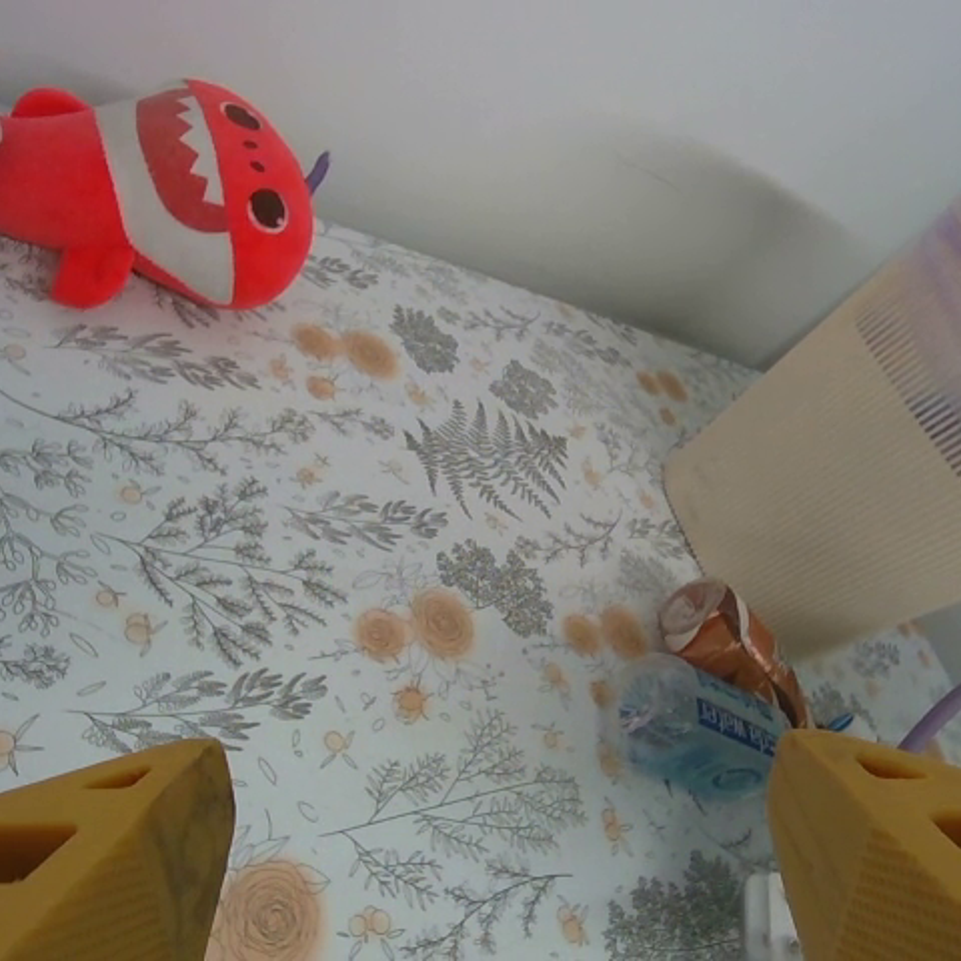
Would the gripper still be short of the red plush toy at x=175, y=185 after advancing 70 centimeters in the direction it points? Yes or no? No.
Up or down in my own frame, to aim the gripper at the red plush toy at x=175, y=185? Up.
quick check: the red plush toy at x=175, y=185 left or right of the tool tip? Left.
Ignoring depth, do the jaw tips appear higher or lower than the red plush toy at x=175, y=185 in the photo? Lower.
